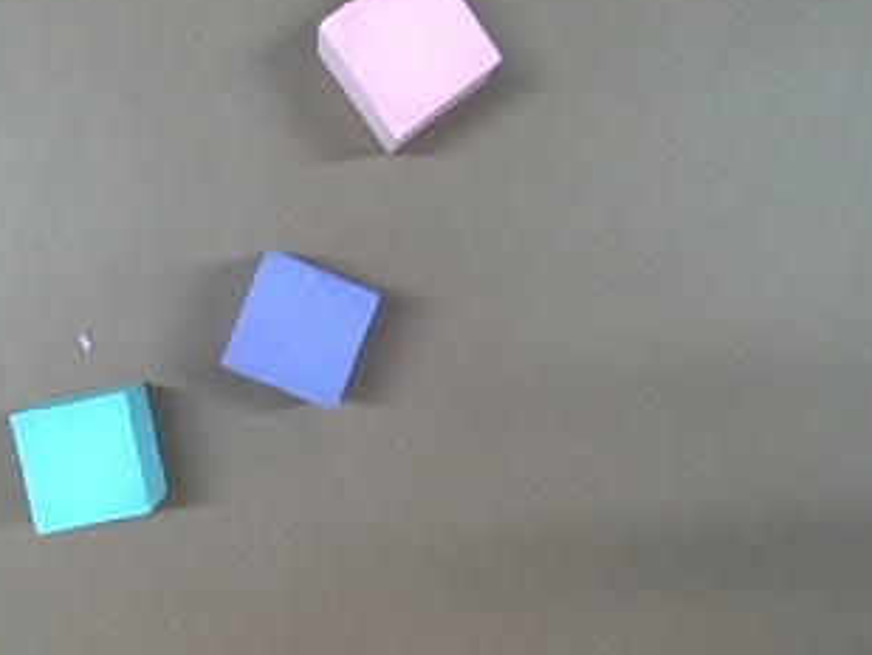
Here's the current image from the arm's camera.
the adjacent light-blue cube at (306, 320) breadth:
59 mm
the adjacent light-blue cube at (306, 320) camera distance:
523 mm
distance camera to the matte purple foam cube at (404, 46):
497 mm
